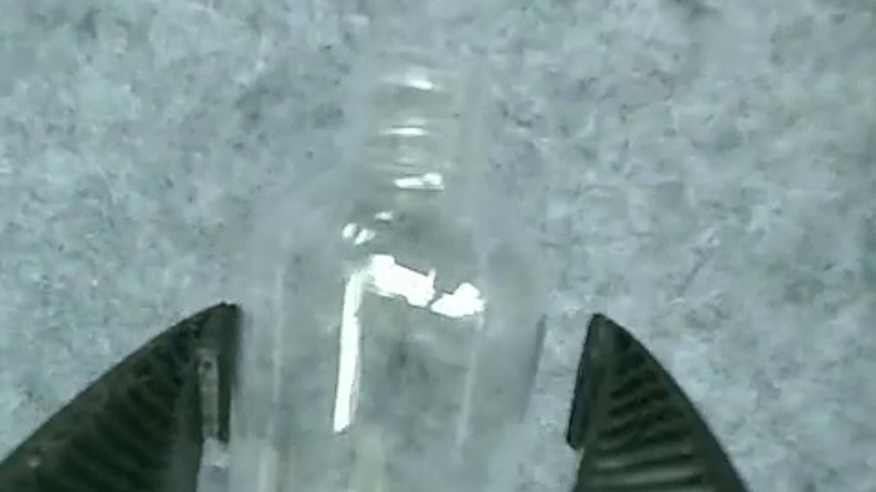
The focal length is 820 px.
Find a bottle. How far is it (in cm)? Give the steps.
Location: (397, 306)
Edge pixels: (246, 326), (538, 358)
Apparent size = sqrt((538 - 246)**2 + (358 - 326)**2) = 294 px
True size ~ 5.0 cm
Distance from the camera = focal length * true size / apparent size = 820 * 5.0 / 294 = 13.9 cm
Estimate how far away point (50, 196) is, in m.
0.135
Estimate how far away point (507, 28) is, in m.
0.127
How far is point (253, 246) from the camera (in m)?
0.136
